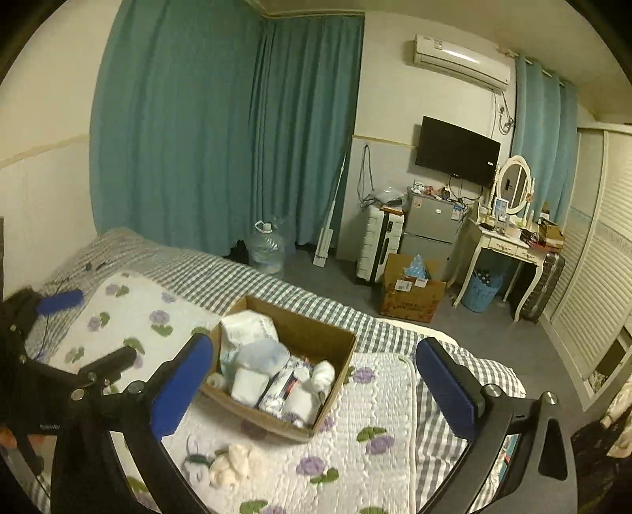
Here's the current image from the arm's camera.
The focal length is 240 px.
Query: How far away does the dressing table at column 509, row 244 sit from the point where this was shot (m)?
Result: 1.4 m.
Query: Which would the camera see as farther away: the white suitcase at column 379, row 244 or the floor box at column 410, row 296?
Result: The white suitcase.
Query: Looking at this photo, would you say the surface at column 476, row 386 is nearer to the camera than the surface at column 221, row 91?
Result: Yes.
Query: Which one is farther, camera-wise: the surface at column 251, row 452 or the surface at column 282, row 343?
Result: The surface at column 282, row 343.
